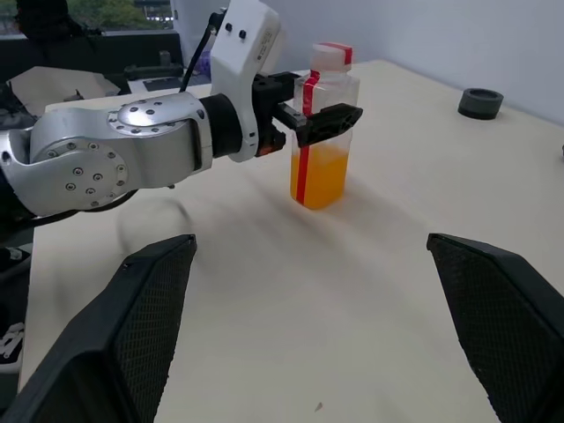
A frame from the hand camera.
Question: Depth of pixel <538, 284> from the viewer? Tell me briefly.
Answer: Somewhere near 68 mm.

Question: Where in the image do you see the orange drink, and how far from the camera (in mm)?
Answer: <319, 181>, 358 mm

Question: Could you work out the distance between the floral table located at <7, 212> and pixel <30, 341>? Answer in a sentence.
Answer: No floral table in view, so I can't say.

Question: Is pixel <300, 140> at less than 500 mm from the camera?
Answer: yes

